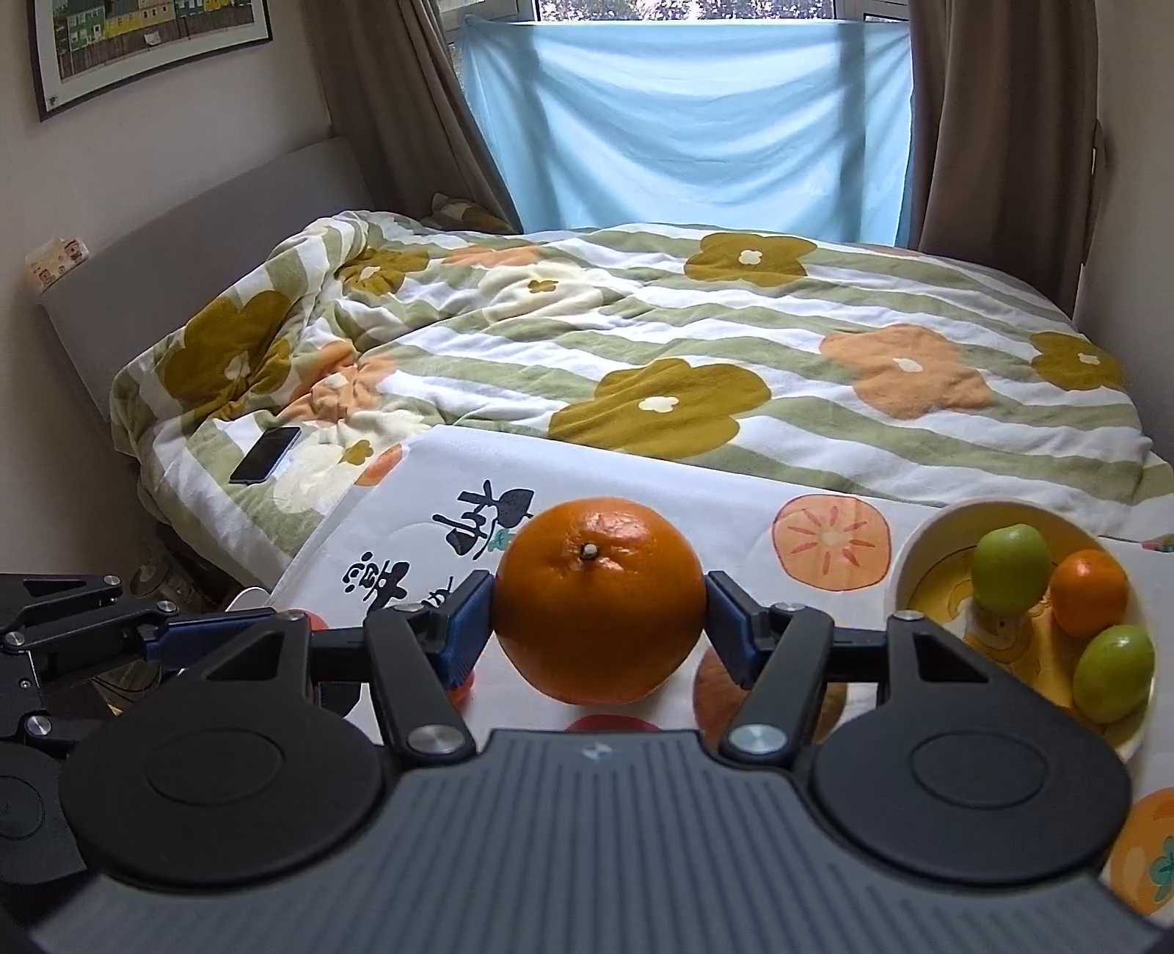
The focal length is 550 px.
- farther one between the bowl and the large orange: The bowl
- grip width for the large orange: 51 millimeters
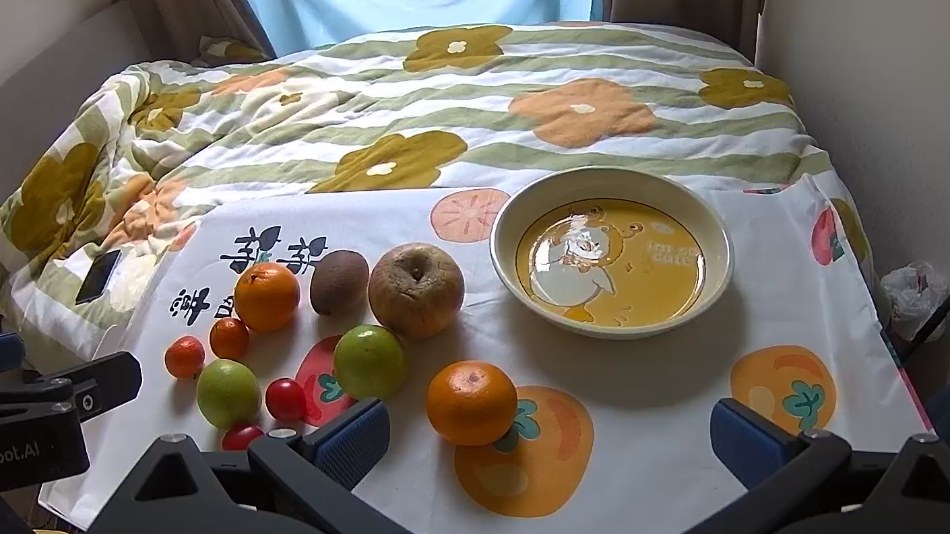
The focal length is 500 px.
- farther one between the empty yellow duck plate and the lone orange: The empty yellow duck plate
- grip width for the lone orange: 57 millimeters
